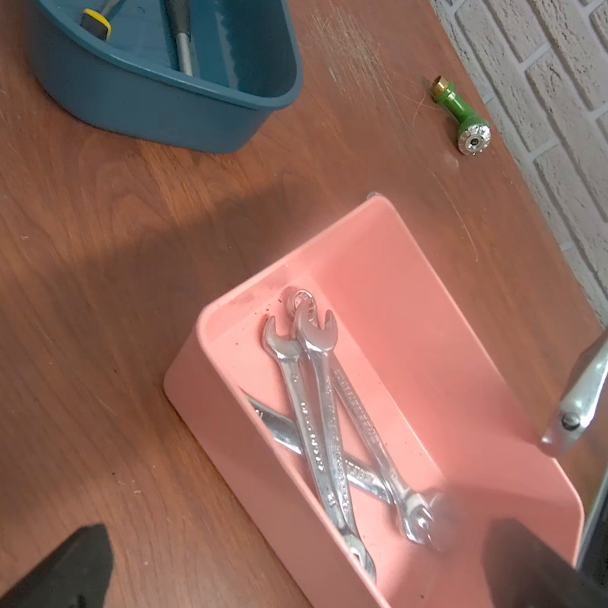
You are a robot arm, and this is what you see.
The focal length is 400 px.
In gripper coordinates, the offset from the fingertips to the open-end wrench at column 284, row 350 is 1.3 cm left, 5.7 cm down and 15.6 cm forward.
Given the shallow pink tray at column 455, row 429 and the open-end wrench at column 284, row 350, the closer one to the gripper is the open-end wrench.
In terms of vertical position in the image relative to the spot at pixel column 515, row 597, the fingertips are further up.
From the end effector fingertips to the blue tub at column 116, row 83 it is 22.1 cm.
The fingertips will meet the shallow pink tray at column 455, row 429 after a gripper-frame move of 10.8 cm right, 11.9 cm down and 15.5 cm forward.
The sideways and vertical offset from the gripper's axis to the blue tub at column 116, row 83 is 10.0 cm left and 8.8 cm up.
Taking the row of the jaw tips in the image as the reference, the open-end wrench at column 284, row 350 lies above it.
